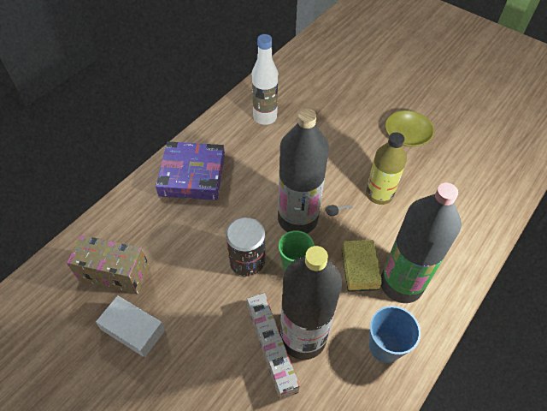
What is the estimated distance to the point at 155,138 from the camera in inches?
89.50

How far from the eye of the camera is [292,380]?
85.6cm

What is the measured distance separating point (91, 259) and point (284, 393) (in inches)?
16.98

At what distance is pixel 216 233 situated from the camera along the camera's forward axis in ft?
3.511

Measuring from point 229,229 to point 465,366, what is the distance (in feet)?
3.823

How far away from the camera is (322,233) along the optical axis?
3.520 feet

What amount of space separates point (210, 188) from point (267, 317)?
319mm

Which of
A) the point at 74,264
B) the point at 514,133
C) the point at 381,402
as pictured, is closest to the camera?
the point at 381,402

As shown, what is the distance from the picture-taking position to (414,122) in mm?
1248

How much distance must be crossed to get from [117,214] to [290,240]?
1.275 ft

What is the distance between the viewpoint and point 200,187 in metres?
1.092

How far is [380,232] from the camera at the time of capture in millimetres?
1076

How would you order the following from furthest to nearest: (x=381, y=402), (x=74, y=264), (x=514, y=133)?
(x=514, y=133)
(x=74, y=264)
(x=381, y=402)

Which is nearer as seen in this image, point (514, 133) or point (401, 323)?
point (401, 323)

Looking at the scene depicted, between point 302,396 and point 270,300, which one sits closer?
point 302,396

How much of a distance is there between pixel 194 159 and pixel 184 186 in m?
0.076

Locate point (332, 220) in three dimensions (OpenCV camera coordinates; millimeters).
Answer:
(127, 32, 1092)

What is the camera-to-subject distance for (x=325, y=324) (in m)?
0.798

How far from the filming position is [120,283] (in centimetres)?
96.4

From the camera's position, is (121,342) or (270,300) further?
(270,300)

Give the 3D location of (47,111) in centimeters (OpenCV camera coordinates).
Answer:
(-105.9, -43.8, 236.0)

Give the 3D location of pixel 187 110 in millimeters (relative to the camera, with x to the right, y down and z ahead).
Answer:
(-405, -449, 2376)

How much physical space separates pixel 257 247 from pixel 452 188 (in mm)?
360
